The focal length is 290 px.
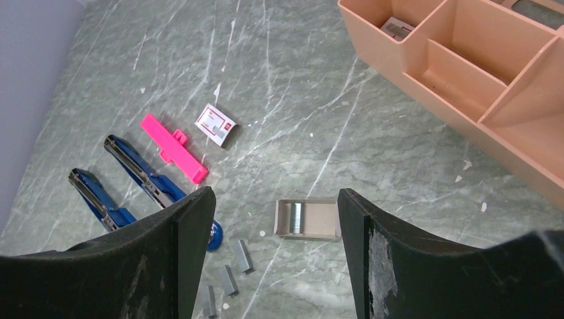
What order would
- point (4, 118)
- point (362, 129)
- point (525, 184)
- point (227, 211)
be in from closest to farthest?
point (525, 184) → point (362, 129) → point (227, 211) → point (4, 118)

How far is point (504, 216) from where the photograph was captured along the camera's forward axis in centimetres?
24.8

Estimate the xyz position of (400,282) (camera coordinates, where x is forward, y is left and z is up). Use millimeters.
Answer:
(69, -27, -30)

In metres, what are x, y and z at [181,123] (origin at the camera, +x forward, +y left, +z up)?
(0.454, 0.167, 0.055)

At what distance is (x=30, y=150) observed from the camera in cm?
64.9

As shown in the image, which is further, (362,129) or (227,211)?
(227,211)

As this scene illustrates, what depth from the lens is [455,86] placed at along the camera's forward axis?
0.895 feet

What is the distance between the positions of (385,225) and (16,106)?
33.08 inches

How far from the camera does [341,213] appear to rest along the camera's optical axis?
139 millimetres

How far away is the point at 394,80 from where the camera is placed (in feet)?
1.029

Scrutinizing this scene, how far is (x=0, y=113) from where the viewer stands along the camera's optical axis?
60.8 centimetres

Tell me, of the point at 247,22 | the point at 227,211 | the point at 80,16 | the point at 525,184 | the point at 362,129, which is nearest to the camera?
the point at 525,184

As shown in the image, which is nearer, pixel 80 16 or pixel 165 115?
pixel 165 115

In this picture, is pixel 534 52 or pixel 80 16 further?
pixel 80 16

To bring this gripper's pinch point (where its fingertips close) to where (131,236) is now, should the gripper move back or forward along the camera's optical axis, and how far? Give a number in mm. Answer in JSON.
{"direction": "back", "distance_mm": 64}

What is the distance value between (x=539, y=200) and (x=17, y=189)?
2.925 feet

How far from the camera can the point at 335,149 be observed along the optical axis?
0.332m

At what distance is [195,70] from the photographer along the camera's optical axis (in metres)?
0.474

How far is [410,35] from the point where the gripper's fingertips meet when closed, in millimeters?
182

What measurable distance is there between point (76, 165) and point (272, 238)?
45.0 centimetres

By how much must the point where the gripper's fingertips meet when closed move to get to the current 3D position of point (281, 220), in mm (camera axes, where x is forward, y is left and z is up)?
(179, 1, -52)

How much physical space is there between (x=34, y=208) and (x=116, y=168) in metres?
0.238

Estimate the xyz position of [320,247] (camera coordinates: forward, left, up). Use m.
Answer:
(0.309, -0.035, -0.096)

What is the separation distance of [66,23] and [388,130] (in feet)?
2.741

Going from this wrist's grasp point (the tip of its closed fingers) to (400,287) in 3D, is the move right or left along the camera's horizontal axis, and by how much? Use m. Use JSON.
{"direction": "right", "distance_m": 0.033}

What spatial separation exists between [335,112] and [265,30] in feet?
0.613

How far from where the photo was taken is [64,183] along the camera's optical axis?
1.806ft
